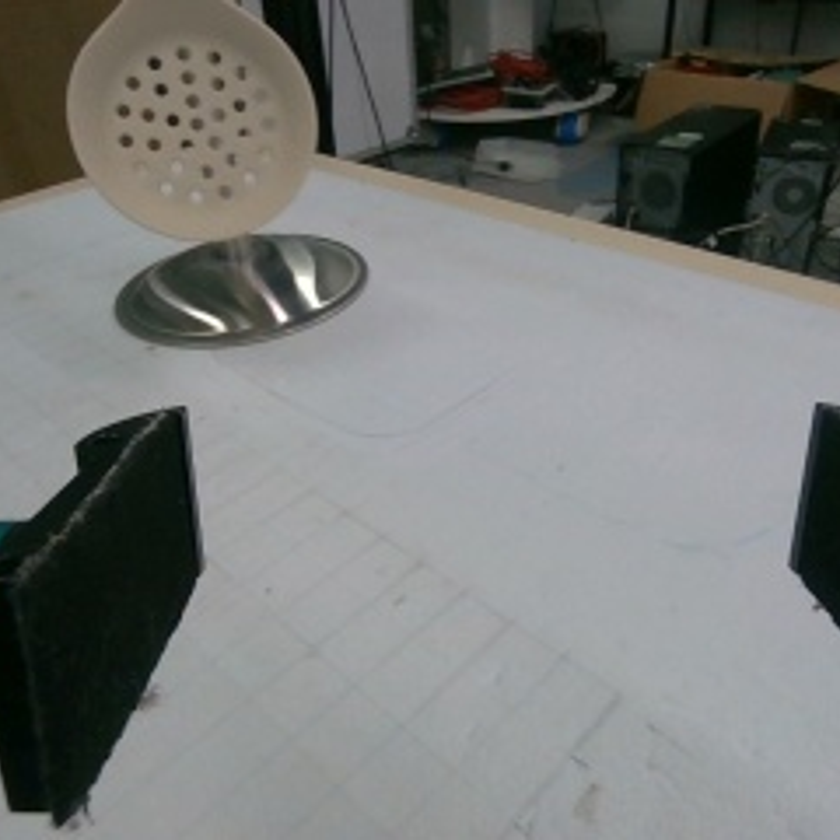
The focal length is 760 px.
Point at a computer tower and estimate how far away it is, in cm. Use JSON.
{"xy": [796, 159], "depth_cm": 156.0}
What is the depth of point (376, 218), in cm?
52.9
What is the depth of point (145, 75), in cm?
37.3
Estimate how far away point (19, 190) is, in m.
1.823
